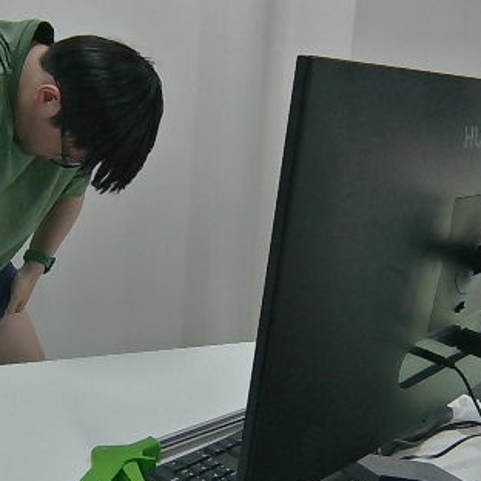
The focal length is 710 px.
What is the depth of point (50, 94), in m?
1.13
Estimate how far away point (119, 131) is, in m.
1.12
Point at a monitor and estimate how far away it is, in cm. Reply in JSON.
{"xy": [413, 170], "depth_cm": 53.5}
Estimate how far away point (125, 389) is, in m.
1.00
